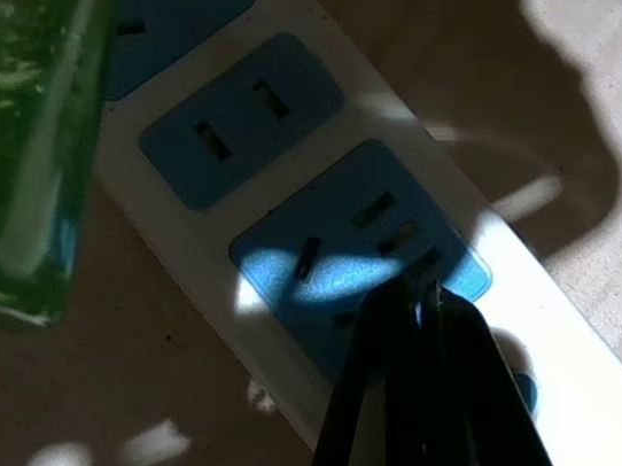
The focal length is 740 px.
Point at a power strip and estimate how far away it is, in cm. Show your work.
Location: (619, 432)
Opposite edges: (240, 360), (464, 173)
Apparent span = sqrt((464 - 240)**2 + (360 - 173)**2) = 292 px
Physical span ~ 5.1 cm
Distance = focal length * physical span / apparent span = 740 * 5.1 / 292 = 12.9 cm
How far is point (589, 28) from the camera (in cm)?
15.5
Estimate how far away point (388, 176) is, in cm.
13.0
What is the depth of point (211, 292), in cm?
12.8
